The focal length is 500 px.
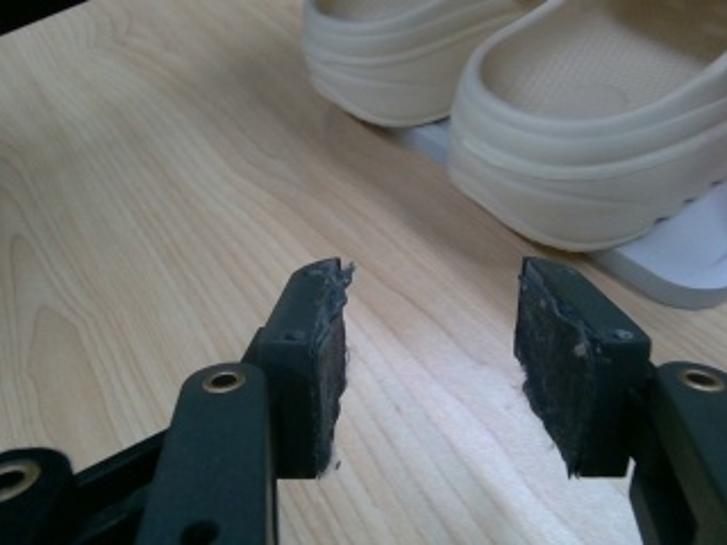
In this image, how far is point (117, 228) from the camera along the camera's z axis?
252mm

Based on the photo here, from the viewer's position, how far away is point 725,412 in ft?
0.20

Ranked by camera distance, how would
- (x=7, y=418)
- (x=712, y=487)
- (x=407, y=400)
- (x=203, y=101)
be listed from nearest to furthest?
(x=712, y=487) < (x=407, y=400) < (x=7, y=418) < (x=203, y=101)

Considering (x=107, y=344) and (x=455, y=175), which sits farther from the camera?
(x=107, y=344)

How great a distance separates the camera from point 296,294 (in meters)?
0.09

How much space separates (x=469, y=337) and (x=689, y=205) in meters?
0.10

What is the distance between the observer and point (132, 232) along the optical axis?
0.814 ft

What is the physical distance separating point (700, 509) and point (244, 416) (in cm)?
5.4

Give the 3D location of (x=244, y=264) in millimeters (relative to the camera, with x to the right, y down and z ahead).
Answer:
(-53, -4, 223)

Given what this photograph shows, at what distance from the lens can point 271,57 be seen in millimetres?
329

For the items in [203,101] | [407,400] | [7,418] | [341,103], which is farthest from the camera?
[203,101]

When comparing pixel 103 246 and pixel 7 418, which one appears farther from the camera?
pixel 103 246

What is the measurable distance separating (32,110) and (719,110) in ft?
1.27

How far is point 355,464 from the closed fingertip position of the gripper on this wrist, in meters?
0.08

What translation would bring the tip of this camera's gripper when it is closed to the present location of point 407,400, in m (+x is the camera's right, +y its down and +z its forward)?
(0.000, 0.038, 0.059)

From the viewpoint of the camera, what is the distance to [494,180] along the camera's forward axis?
16.7 centimetres

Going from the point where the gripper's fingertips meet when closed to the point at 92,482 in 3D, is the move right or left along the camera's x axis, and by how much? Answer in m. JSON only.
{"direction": "left", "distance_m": 0.049}

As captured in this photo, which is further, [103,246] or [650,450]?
[103,246]

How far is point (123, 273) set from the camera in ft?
0.76

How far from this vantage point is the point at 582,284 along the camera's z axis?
88mm

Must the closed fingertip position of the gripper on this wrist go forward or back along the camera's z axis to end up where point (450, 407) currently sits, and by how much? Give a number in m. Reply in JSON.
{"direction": "forward", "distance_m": 0.055}

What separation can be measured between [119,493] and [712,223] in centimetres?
20.5

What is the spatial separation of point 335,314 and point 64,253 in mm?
214

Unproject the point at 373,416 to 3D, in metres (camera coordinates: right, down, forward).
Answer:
(0.004, 0.050, 0.170)

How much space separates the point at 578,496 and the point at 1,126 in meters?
0.39

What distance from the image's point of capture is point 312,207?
237 mm

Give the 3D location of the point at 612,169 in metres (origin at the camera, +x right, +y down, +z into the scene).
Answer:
(0.078, -0.032, 0.150)
